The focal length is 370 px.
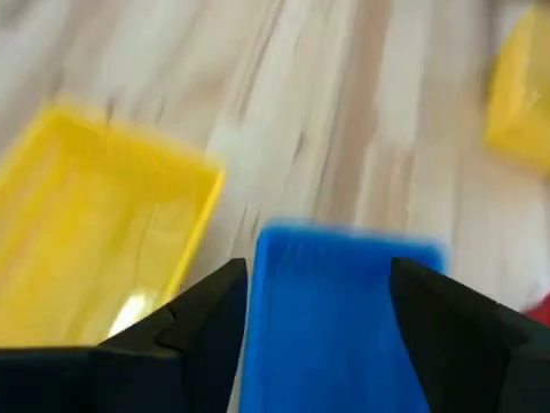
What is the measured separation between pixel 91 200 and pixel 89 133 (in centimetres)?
5.3

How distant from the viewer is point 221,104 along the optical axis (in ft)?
1.03

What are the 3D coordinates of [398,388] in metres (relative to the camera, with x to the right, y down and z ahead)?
(0.085, 0.125, 0.251)

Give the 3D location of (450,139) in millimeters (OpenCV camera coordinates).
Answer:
(166, -63, 344)

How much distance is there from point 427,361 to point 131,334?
64 mm

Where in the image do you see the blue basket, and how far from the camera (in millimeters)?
[332,327], 259 millimeters

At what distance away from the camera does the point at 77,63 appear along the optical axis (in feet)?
1.00

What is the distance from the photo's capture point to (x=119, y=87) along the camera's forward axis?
0.30 m

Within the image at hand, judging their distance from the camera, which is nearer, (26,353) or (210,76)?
(26,353)

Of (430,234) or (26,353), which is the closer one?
(26,353)

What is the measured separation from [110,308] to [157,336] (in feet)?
0.66

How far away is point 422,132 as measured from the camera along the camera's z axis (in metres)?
0.34

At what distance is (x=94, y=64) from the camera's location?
1.005 feet

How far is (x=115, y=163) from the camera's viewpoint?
25.2 centimetres

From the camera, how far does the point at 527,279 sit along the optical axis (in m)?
0.30

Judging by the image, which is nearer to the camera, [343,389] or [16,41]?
[343,389]

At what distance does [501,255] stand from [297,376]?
0.665 ft

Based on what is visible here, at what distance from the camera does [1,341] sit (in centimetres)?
22.2
